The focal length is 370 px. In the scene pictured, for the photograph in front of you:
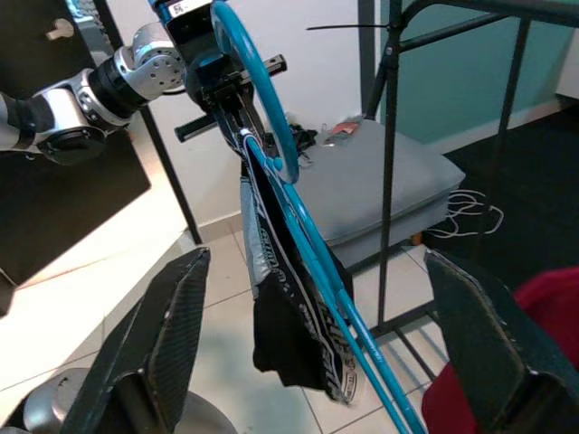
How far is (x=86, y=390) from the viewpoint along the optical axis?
0.217 feet

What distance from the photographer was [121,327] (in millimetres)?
78

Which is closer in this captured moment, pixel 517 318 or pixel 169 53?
pixel 517 318

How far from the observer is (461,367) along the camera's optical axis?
0.087 meters

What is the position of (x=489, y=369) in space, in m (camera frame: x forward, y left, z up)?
(0.076, -0.042, -0.033)

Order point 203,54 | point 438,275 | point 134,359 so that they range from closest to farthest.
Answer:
1. point 134,359
2. point 438,275
3. point 203,54

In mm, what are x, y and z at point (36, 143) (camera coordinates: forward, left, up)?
(391, 273, 74)

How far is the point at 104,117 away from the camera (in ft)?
1.357

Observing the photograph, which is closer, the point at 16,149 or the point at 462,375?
the point at 462,375

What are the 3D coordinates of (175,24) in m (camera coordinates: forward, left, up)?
(0.292, 0.092, 0.151)

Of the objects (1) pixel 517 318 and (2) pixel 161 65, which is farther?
(2) pixel 161 65

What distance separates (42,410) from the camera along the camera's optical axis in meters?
0.323

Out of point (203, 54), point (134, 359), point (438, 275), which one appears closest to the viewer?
point (134, 359)

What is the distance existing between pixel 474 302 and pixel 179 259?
7.5cm

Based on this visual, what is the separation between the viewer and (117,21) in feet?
3.350

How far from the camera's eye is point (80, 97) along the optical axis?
0.401 meters

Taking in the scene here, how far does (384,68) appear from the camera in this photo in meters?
0.623

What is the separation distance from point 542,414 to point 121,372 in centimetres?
7.8

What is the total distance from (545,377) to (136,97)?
0.431 metres

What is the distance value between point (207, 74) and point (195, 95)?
2.3cm

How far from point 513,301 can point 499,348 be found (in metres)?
0.013

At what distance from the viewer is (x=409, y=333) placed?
3.273 feet

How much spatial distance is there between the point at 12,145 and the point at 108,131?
9.6 centimetres
